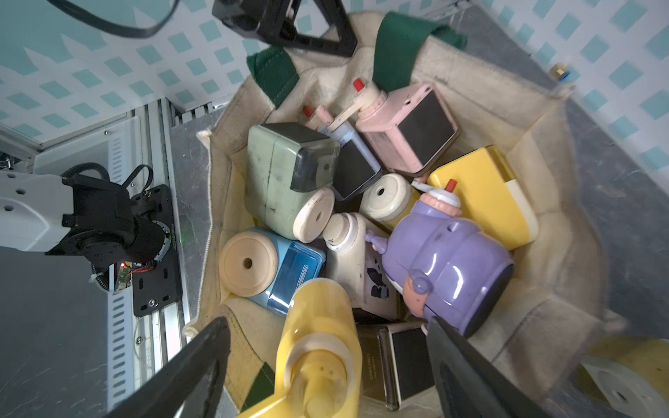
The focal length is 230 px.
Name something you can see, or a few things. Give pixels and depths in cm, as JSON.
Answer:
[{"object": "sharpeners", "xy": [278, 180], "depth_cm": 17.7}, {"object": "purple sharpener", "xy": [445, 260], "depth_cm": 14.9}, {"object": "yellow sharpener", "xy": [315, 354], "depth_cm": 11.1}]

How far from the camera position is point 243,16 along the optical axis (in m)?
0.153

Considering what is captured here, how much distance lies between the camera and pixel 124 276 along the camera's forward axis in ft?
1.239

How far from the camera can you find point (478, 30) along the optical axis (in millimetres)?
479

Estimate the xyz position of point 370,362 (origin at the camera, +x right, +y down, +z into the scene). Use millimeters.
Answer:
(30, 109, 172)

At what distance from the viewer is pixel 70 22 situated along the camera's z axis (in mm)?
366

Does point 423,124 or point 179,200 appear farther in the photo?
point 179,200

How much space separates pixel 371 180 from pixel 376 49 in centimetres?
10.9

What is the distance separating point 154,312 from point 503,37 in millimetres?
777

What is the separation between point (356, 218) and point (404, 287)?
0.071 meters

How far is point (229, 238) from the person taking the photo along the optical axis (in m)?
0.196

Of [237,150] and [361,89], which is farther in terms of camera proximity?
[361,89]

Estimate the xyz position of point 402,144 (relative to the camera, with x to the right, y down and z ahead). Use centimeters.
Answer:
(6.1, -4.5, 19.4)

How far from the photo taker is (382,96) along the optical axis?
8.70 inches

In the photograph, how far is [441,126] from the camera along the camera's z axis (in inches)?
7.84

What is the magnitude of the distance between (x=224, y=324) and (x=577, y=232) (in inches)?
7.58

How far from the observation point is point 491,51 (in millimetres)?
456

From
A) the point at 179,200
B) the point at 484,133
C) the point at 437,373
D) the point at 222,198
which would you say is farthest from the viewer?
the point at 179,200
